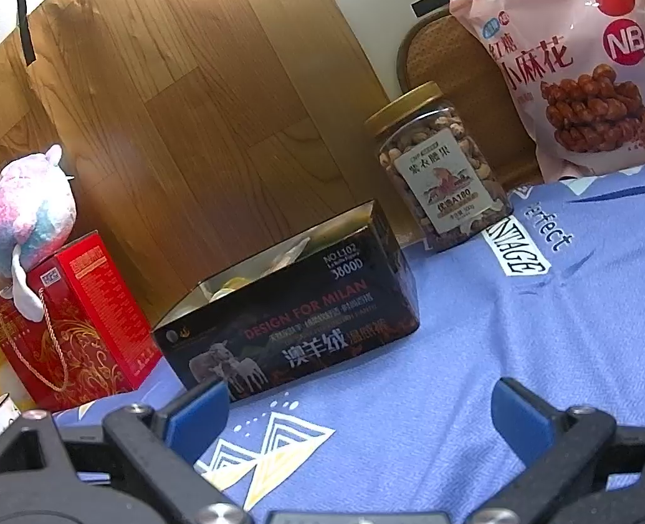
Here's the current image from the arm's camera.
Operator: Out of pixel [237, 336] and pixel [239, 273], which one is the farther away? Answer in a sentence.
Robot: Of pixel [237, 336] and pixel [239, 273], the one sitting further away is pixel [239, 273].
Operator: How distant is pixel [237, 336] from pixel [239, 273]? Answer in a sentence.
Robot: The distance of pixel [239, 273] from pixel [237, 336] is about 0.137 meters.
Operator: Compute the depth of pixel [259, 259] in camera coordinates. Answer in a sentence.
Robot: From the viewpoint of this photo, pixel [259, 259] is 0.457 meters away.
Operator: how much farther is pixel [170, 255] compared to pixel [529, 382]
Answer in a sentence.
Robot: Behind pixel [529, 382], at a greater camera distance, sits pixel [170, 255], by 0.388 meters.
Operator: what depth is pixel [332, 120] at
Answer in a sentence.
Robot: The range from the camera to pixel [332, 120] is 0.506 meters.
Operator: Distance from pixel [289, 119] to pixel [529, 382]? Answer in a sentence.
Robot: The distance from pixel [529, 382] to pixel [289, 119] is 0.401 meters.
Operator: Give the depth of pixel [289, 119] relative to the camera. Answer in a sentence.
Robot: Seen from the camera, pixel [289, 119] lies at a depth of 0.509 meters.
